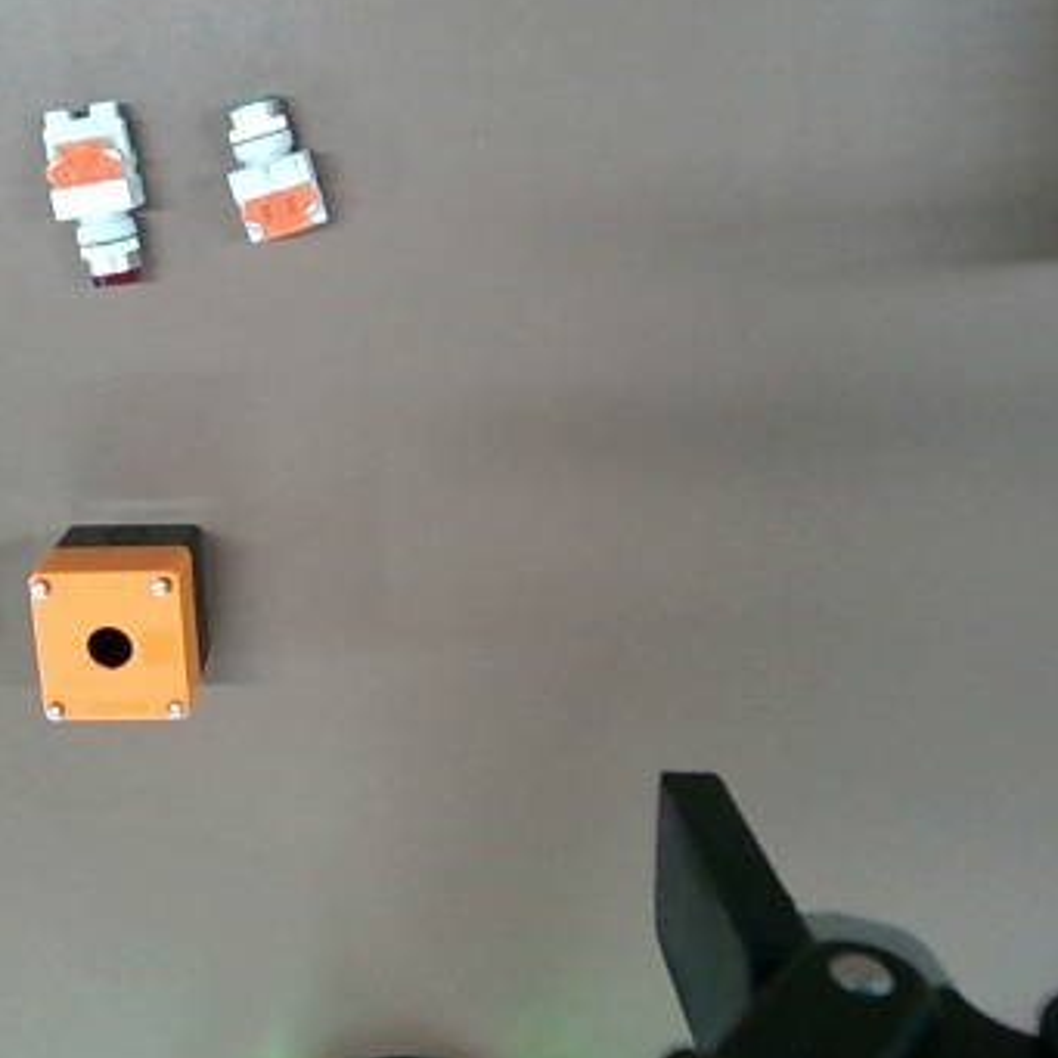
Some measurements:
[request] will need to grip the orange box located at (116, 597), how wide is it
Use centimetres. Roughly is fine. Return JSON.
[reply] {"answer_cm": 8}
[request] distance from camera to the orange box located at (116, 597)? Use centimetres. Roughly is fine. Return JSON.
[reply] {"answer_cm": 57}
